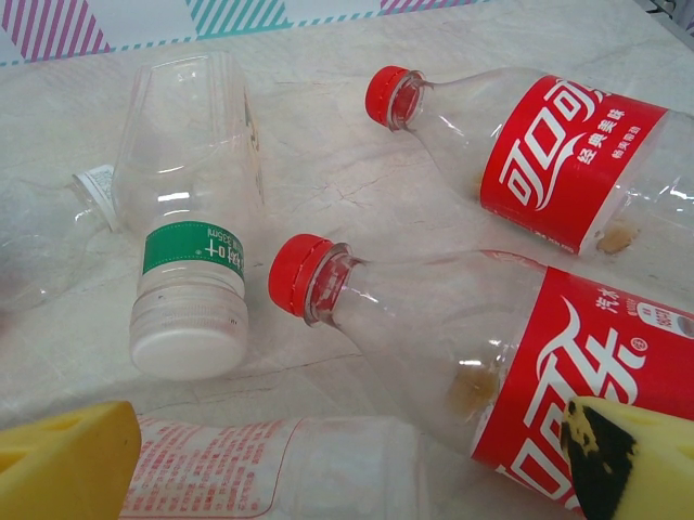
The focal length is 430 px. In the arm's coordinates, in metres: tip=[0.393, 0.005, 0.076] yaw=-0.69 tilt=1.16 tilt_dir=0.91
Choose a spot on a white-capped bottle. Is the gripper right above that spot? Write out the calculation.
White-capped bottle: at (190, 228)
Going straight down, the gripper lands at: (365, 489)
Error right in the picture ≈ -0.061 m
Error up in the picture ≈ 0.082 m
Picture right, in the arm's axes = (cos(yaw), sin(yaw)) = (cos(-0.69), sin(-0.69)) = (0.771, -0.637)
Picture up, in the arm's axes = (-sin(yaw), cos(yaw)) = (0.637, 0.771)
Move = error right × picture right + error up × picture up = -0.061 × (0.771, -0.637) + 0.082 × (0.637, 0.771) = (0.005, 0.102) m
New position = tip + move = (0.393, 0.005) + (0.005, 0.102) = (0.398, 0.107) m
Distance to move = √(0.005² + 0.102²) = 0.102 m
Lined up (within 0.02 m)? 0.102 ≥ 0.02, so no
